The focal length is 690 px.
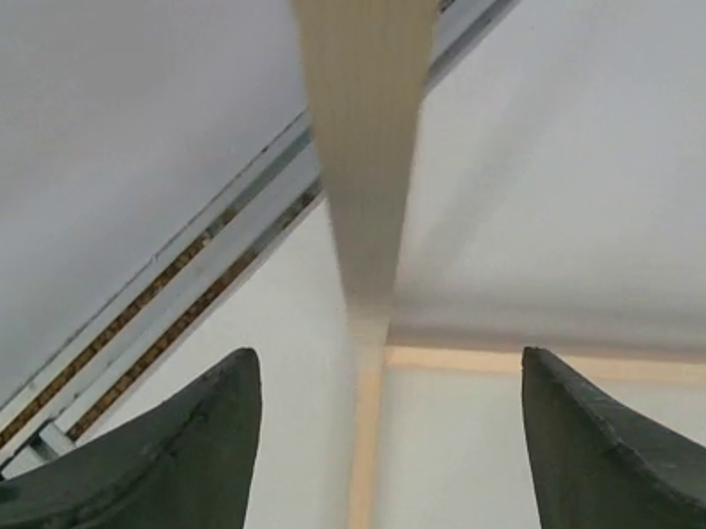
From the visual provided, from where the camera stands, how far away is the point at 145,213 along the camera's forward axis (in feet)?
1.38

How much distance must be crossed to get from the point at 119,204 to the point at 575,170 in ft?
0.90

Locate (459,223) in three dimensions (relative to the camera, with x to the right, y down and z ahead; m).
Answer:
(0.066, -0.025, 0.424)

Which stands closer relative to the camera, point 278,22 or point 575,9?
point 278,22

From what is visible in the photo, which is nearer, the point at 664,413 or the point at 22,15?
the point at 22,15

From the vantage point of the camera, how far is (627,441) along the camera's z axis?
90 mm

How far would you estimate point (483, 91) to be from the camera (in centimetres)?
44.6

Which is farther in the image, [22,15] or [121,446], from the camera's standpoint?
[22,15]

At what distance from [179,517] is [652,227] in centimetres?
39.1

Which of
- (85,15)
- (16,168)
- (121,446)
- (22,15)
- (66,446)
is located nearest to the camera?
(121,446)

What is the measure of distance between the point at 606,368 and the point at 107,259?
1.001ft

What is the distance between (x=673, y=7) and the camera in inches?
18.03

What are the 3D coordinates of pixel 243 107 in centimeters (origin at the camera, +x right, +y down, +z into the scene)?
(-6.5, -9.4, 41.9)

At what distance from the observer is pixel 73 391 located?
0.43 metres

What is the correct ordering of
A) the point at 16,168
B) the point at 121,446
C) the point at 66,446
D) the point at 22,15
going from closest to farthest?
the point at 121,446 < the point at 22,15 < the point at 16,168 < the point at 66,446

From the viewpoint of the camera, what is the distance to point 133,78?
1.063 ft

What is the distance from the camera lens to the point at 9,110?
0.28 m

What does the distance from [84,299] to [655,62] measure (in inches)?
15.80

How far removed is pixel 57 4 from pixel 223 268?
0.21 meters

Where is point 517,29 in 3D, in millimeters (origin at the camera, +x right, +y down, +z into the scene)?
(110, -157, 457)

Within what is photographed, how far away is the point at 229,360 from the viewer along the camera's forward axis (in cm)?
13.8

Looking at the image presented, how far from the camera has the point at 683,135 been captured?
0.43 metres

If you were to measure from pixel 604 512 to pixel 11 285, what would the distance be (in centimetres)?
35.0
